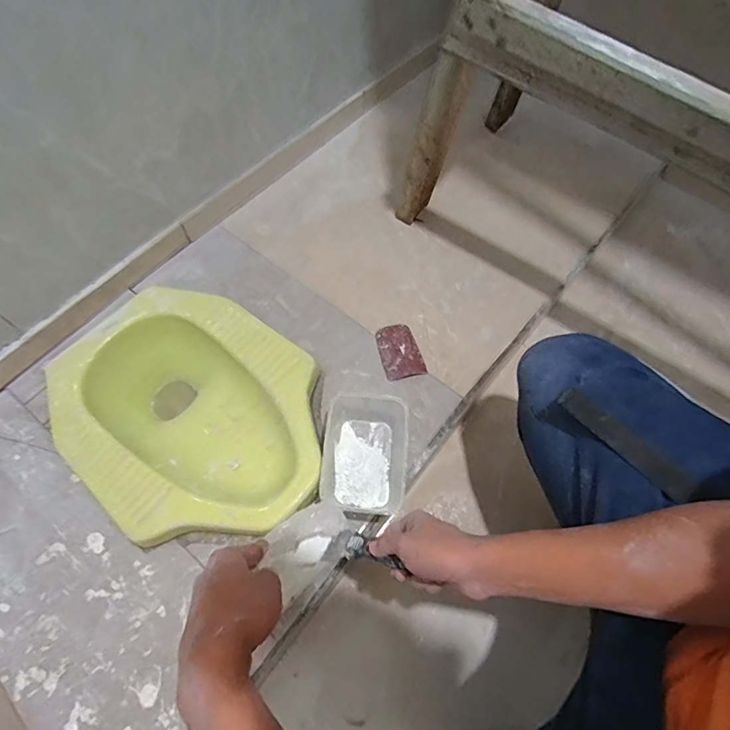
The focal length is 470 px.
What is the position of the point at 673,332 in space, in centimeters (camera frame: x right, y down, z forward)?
(60.1, -6.4, 90.8)

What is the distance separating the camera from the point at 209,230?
3.010 feet

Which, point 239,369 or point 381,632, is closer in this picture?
point 381,632

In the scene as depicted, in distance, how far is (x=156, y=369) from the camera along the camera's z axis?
0.799 m

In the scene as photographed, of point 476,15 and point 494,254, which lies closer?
point 476,15

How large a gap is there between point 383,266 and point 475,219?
0.813 feet

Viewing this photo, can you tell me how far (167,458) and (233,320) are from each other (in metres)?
0.244

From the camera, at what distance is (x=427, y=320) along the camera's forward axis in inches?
33.24

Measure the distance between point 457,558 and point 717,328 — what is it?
823 mm

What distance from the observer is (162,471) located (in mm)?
687

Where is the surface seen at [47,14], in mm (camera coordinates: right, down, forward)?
(-356, -394, 524)

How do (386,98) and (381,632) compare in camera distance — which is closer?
(381,632)

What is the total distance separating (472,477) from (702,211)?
27.84 inches

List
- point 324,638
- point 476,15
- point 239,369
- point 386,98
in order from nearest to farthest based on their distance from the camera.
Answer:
point 476,15
point 324,638
point 239,369
point 386,98

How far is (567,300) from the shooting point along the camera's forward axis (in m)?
0.942

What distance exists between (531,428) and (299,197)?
2.151 feet

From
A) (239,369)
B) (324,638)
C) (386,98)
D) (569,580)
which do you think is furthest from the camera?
(386,98)

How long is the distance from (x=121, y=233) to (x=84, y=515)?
0.453 m

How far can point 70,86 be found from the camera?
58.9cm

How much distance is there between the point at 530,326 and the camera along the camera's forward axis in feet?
2.833

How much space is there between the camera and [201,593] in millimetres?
361

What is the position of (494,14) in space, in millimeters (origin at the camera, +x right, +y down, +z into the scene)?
(152, -409, 544)

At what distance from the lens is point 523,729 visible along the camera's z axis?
660mm
